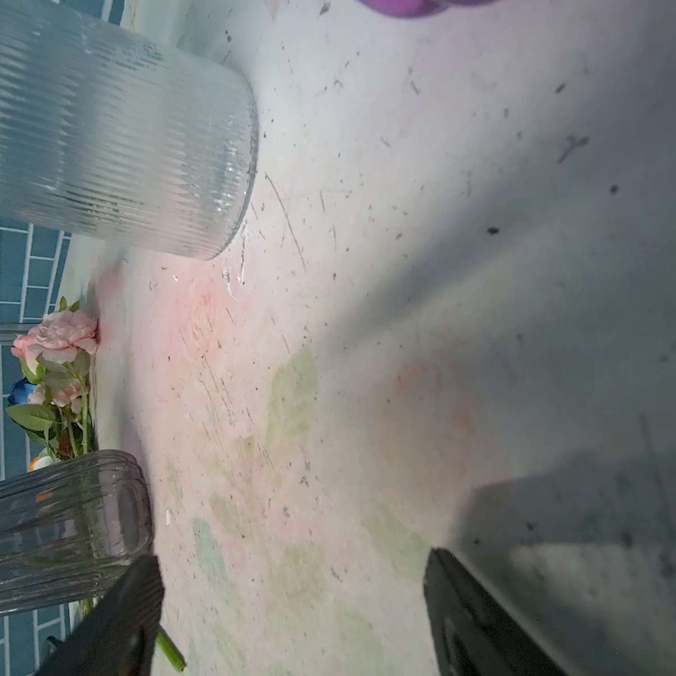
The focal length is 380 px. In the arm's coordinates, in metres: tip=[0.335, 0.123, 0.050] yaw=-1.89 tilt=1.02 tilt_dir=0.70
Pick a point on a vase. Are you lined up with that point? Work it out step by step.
Vase: pixel (36, 541)
Spot straight below the gripper: (389, 523)
Offset right in the picture ≈ -0.246 m
Offset up in the picture ≈ -0.079 m
Picture right, in the arm's axes = (cos(yaw), sin(yaw)) = (cos(-1.89), sin(-1.89)) = (-0.314, -0.949)
Picture up, in the arm's axes = (-sin(yaw), cos(yaw)) = (0.949, -0.314)
Move = offset right × picture right + offset up × picture up = -0.246 × (-0.314, -0.949) + (-0.079) × (0.949, -0.314) = (0.002, 0.258) m
New position = tip + move = (0.335, 0.123) + (0.002, 0.258) = (0.337, 0.381) m
Length of the move = √(0.002² + 0.258²) = 0.258 m
Lined up (within 0.02 m)? 0.258 ≥ 0.02, so no
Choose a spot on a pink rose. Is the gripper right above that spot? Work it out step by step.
Pink rose: pixel (66, 334)
Spot straight below the gripper: (389, 523)
Offset right in the picture ≈ -0.402 m
Offset up in the picture ≈ 0.063 m
Picture right, in the arm's axes = (cos(yaw), sin(yaw)) = (cos(-1.89), sin(-1.89)) = (-0.314, -0.949)
Picture up, in the arm's axes = (-sin(yaw), cos(yaw)) = (0.949, -0.314)
Move = offset right × picture right + offset up × picture up = -0.402 × (-0.314, -0.949) + 0.063 × (0.949, -0.314) = (0.186, 0.362) m
New position = tip + move = (0.335, 0.123) + (0.186, 0.362) = (0.521, 0.485) m
Length of the move = √(0.186² + 0.362²) = 0.407 m
Lined up (within 0.02 m)? 0.407 ≥ 0.02, so no
